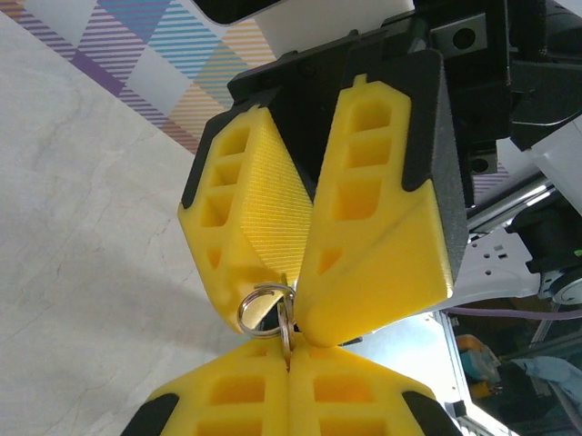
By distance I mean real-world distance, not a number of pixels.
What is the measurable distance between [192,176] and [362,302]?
0.216 feet

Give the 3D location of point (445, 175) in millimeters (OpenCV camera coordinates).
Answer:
(34, -9, 75)

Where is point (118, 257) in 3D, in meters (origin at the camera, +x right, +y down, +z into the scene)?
(-0.198, 0.045, 0.421)

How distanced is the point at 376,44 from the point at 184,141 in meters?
0.63

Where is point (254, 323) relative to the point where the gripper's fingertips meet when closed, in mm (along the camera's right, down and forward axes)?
(-9, -8, 0)

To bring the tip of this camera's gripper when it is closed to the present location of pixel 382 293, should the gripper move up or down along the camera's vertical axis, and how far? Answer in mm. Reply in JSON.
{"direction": "up", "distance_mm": 20}

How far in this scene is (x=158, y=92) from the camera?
0.62 m

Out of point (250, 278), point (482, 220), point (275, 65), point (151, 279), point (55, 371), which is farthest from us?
point (482, 220)

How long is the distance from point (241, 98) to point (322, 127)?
0.104 feet

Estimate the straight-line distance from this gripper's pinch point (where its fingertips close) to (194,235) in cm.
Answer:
4.0

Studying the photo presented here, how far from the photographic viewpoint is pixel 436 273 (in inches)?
2.93

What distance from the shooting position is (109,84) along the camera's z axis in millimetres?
624

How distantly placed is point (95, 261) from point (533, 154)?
422mm

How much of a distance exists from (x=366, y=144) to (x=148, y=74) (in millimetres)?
626

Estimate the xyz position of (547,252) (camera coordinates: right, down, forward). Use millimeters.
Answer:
(261, 34, 352)

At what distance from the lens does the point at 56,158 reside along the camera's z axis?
1.438 ft

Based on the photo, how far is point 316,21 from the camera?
123 mm

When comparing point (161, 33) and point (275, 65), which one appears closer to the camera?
point (275, 65)

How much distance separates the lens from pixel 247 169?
0.329ft

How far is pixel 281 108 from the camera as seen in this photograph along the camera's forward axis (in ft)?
0.39

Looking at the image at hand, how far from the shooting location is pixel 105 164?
48.3 centimetres

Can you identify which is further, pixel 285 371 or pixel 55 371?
pixel 55 371

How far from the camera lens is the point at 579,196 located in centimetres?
25.6

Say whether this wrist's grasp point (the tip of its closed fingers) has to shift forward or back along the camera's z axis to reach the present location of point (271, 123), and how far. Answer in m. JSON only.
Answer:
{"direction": "forward", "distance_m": 0.019}

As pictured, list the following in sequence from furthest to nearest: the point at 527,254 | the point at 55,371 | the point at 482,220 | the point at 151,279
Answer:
the point at 482,220
the point at 151,279
the point at 527,254
the point at 55,371

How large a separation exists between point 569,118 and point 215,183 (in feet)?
0.59
